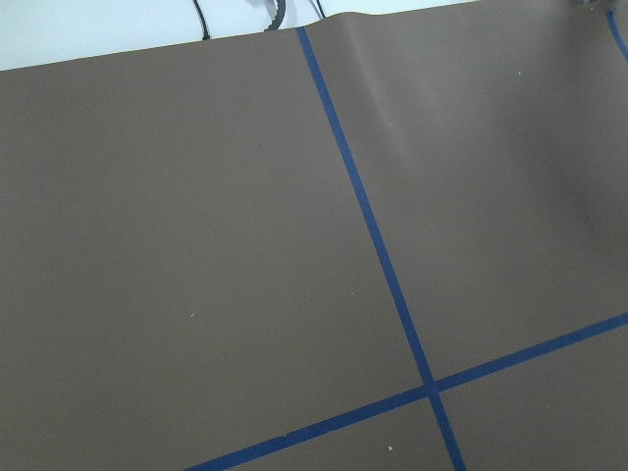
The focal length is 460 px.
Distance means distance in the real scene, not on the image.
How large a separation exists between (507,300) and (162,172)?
35.0 cm

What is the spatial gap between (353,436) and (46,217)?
32.5 centimetres

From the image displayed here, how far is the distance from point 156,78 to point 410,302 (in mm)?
333

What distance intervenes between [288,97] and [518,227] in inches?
10.65

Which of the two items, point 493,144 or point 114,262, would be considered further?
point 493,144

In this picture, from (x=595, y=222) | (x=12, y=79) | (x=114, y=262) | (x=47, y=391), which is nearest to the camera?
(x=47, y=391)

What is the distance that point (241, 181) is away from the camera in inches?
17.17

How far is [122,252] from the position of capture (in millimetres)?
399

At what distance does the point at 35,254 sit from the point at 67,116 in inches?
5.39

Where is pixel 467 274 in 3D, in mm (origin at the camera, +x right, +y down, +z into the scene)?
(148, 35, 439)

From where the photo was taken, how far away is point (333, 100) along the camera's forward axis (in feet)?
1.573

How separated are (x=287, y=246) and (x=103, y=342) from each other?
0.174 m

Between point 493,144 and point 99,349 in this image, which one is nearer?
point 99,349

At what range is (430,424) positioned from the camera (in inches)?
15.38

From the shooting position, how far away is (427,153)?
0.475m

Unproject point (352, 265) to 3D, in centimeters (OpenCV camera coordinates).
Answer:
(3.6, 2.6, 42.6)

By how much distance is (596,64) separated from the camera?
55.2 cm

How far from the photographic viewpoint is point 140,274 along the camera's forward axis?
39.5cm

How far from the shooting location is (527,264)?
45.2 cm

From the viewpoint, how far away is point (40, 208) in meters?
0.401

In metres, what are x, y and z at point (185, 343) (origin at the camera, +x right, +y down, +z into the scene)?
(-0.107, 0.089, 0.383)

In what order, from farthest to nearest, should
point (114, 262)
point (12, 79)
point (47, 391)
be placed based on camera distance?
point (12, 79), point (114, 262), point (47, 391)

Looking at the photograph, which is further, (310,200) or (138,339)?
(310,200)
